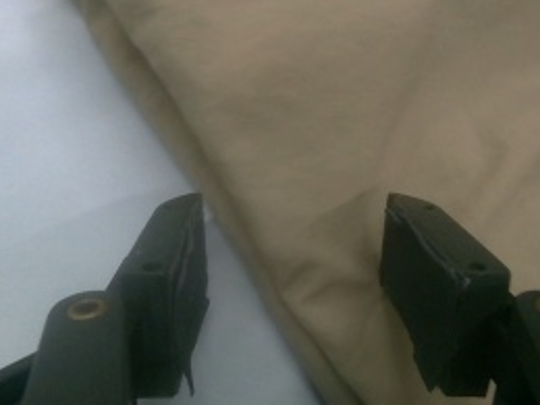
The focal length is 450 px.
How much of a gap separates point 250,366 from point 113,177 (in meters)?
0.06

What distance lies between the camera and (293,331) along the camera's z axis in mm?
88

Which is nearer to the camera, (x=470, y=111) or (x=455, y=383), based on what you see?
(x=455, y=383)

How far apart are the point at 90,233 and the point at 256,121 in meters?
0.05

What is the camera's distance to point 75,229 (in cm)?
10.5

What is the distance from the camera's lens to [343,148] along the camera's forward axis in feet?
0.31

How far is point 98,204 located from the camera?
0.357 ft

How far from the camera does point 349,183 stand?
0.306 ft

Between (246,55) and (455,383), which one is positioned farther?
(246,55)

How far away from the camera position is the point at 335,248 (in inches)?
3.52

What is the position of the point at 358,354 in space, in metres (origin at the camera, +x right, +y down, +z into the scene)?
(0.016, 0.028, 0.085)

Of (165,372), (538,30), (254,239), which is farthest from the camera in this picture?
(538,30)

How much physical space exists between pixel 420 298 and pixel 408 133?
1.61 inches

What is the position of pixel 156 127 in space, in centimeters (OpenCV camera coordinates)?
(-2.6, -1.7, 10.2)

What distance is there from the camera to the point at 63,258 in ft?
0.33

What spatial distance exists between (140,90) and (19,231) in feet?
0.14

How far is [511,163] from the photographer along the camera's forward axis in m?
0.10

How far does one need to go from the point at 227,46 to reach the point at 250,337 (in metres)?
0.06

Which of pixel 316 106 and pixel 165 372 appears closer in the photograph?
pixel 165 372

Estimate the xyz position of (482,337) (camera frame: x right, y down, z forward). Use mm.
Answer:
(32, 20, 69)

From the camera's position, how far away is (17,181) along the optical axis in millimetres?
107

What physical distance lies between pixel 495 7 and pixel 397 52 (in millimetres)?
35

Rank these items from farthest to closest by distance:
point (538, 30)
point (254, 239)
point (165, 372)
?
point (538, 30)
point (254, 239)
point (165, 372)
